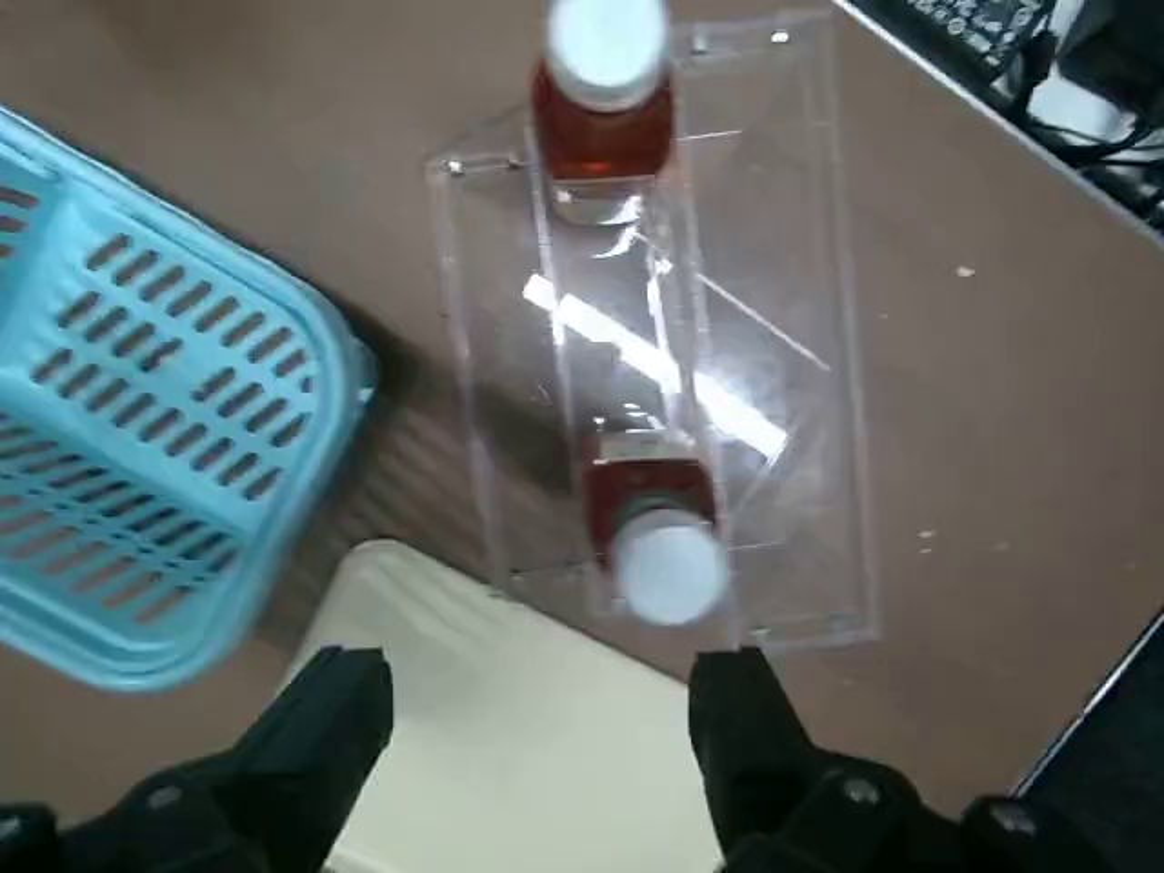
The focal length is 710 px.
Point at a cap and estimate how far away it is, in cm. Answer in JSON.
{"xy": [604, 44], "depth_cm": 22.8}
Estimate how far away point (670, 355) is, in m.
0.519
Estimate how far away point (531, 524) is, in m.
0.533
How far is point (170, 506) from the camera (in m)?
0.505
